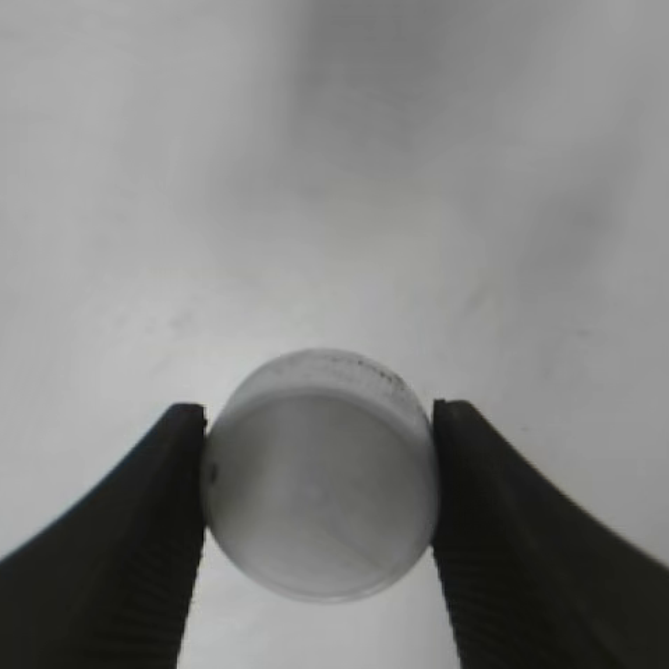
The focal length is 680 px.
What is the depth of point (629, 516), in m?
0.225
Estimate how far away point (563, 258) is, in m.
0.203
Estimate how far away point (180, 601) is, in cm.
9.9
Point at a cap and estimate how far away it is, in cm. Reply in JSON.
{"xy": [321, 474], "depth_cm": 10.5}
